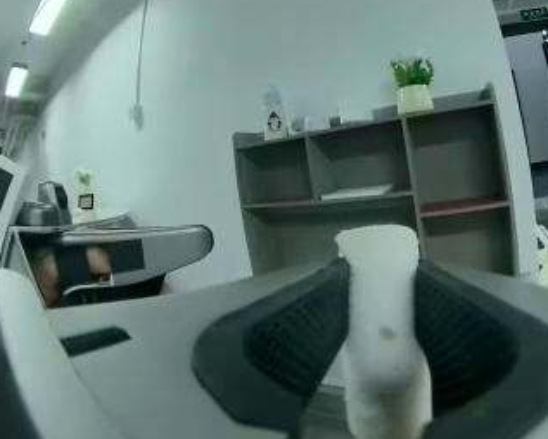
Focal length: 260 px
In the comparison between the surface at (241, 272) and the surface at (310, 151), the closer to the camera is the surface at (310, 151).
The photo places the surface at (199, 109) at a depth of 1.257 metres.
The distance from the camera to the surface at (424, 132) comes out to 0.666 metres.
